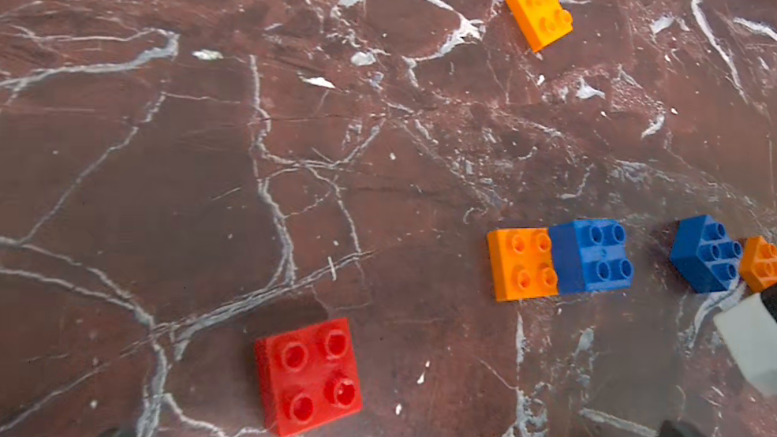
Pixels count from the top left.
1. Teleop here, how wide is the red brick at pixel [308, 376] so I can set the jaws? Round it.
0.03 m.
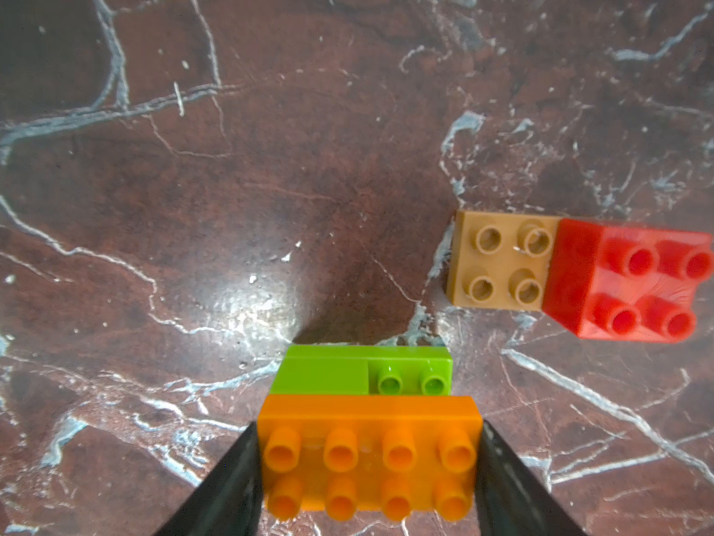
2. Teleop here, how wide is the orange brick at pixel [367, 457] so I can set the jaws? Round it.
0.03 m.
